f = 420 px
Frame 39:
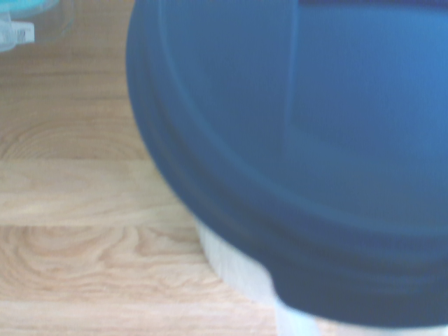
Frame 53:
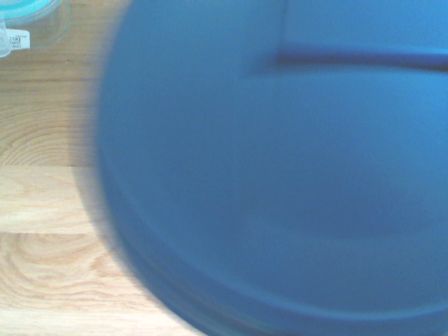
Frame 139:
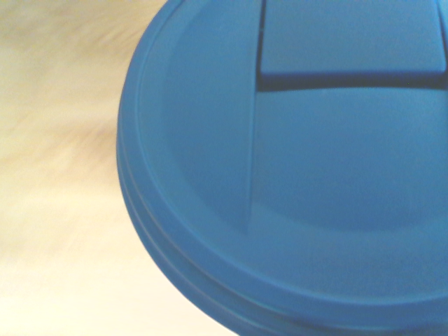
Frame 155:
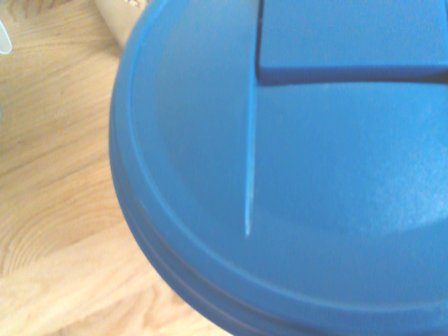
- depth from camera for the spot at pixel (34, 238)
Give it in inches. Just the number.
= 13.7
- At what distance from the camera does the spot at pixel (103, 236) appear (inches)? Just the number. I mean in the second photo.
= 13.0
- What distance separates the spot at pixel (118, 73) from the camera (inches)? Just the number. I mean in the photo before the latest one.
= 13.8
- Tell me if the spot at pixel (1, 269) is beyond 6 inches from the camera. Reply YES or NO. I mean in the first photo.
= YES
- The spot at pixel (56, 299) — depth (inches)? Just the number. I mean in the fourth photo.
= 13.1
